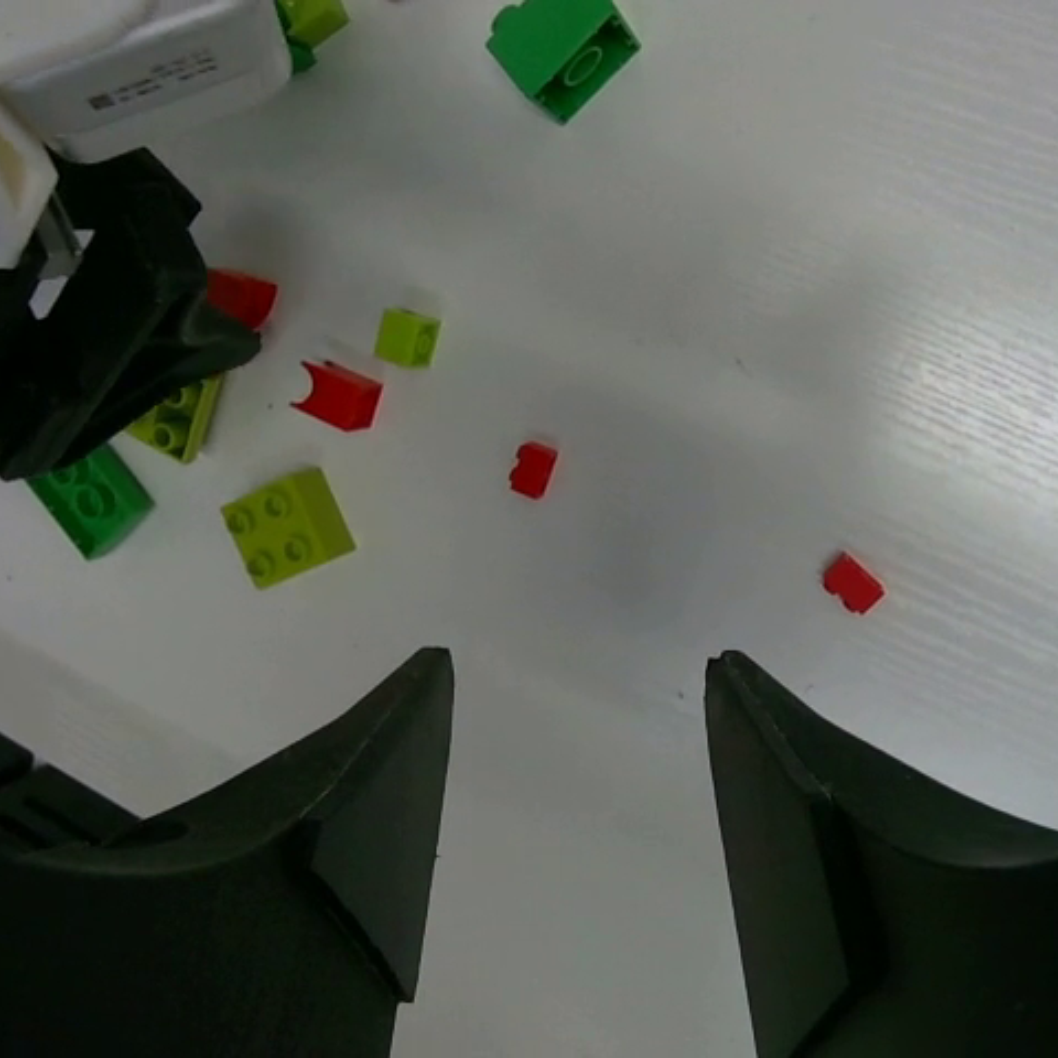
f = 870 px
**Question:** Which way should the green brick @ (285, 527) slide to reach the nearer side edge of the photo, right or left?
**Answer:** Left

**Question:** Which half of the picture would contain the green brick @ (285, 527), right or left, after a flip that keeps the top and bottom edges where they are?
**Answer:** Right

